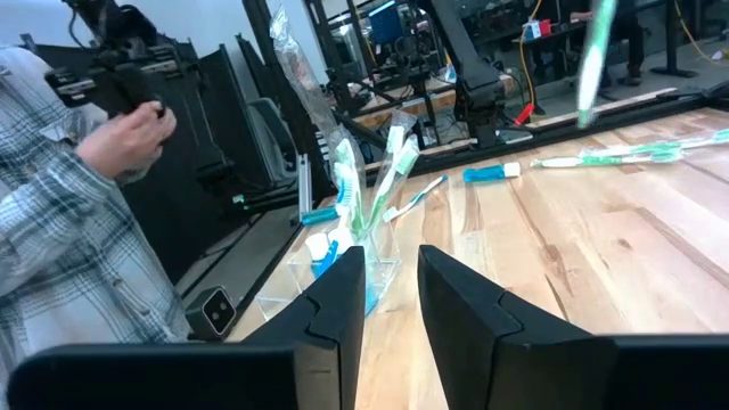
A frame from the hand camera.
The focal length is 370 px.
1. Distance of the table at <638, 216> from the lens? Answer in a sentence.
I'd estimate 41.3 cm.
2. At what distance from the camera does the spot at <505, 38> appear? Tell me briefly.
396.3 cm from the camera.
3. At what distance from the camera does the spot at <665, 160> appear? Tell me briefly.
Maybe 50.8 cm.
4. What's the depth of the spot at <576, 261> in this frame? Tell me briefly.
37.7 cm.
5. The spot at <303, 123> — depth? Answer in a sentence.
That's 77.7 cm.
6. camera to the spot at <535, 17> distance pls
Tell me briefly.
Somewhere near 385.8 cm.
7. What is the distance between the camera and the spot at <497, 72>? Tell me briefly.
Around 70.7 cm.
